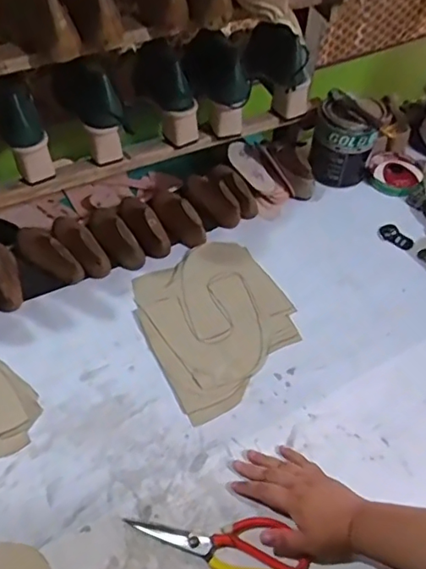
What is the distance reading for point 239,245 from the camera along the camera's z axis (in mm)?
900

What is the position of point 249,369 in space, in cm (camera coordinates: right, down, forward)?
(5.2, 12.1, 75.0)

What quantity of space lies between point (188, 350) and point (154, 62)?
0.462 meters

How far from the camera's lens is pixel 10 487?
638mm

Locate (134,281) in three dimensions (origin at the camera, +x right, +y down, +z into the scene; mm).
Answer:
(-123, -3, 848)

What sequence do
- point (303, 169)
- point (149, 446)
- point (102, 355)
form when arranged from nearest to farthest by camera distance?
point (149, 446)
point (102, 355)
point (303, 169)

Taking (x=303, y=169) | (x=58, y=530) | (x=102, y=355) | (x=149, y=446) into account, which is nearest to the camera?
(x=58, y=530)

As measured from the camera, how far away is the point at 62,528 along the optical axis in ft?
1.999

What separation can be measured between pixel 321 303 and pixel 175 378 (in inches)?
10.25

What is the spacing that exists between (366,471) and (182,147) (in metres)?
0.572

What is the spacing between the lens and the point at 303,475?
0.629m

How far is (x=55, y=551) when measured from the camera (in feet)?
1.949

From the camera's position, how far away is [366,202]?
3.222ft

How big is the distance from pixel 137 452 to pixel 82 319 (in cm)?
22.8

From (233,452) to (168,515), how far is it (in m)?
0.114

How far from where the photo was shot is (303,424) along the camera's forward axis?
706 mm

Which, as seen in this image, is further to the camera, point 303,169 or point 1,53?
point 303,169

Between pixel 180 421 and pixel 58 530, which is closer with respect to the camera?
pixel 58 530

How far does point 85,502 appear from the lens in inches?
24.81

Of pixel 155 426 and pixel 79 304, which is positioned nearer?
pixel 155 426

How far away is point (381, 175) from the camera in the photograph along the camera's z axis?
3.294ft

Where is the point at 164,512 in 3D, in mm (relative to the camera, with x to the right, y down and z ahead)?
(-58, 274, 623)

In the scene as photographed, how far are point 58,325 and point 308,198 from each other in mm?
480
